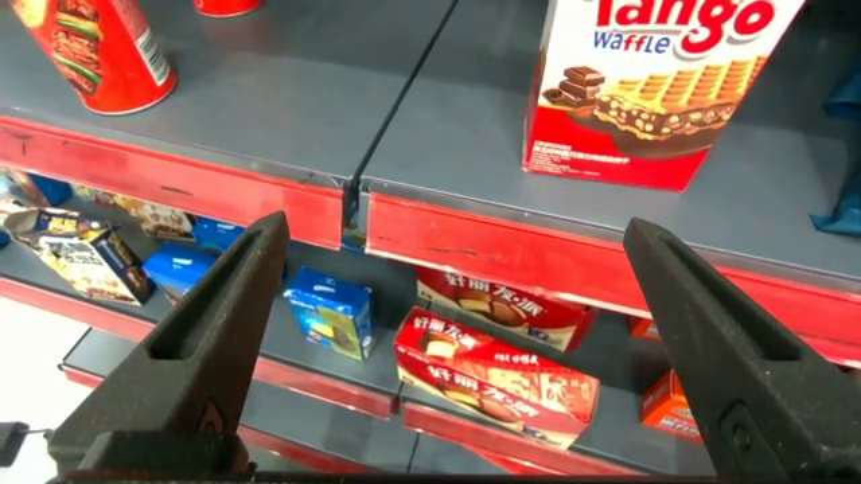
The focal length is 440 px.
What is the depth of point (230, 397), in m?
0.086
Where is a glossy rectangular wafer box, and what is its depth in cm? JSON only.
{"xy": [650, 65], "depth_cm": 21.6}
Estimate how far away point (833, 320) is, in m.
0.242
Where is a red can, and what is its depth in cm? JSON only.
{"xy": [90, 32], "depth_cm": 29.3}
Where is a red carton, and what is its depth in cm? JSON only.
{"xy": [518, 389], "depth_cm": 50.1}
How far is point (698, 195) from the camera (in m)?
0.272
